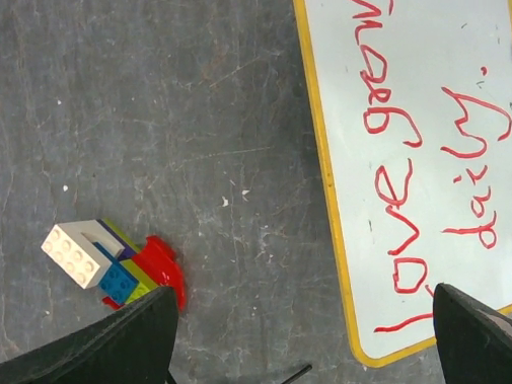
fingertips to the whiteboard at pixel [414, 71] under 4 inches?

No.

